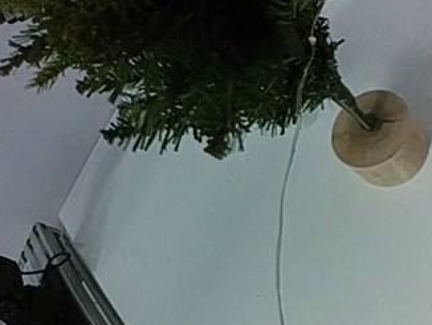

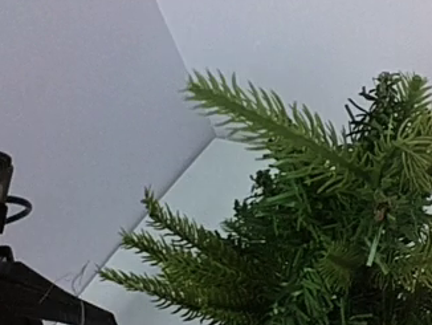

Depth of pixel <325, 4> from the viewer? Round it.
Approximately 57 centimeters
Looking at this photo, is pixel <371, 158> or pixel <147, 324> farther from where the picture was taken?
Pixel <147, 324>
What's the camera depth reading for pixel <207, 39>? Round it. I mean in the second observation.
Approximately 76 centimeters
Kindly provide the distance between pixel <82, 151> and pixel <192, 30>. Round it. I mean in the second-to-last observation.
Approximately 65 centimeters
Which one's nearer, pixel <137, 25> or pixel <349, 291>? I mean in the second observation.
Pixel <349, 291>
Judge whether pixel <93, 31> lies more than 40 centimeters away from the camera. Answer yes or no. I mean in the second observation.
Yes
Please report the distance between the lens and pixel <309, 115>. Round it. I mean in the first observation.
Approximately 48 centimeters
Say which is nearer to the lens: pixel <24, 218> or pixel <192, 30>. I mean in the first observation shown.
Pixel <192, 30>
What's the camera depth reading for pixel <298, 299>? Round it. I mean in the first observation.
Approximately 40 centimeters
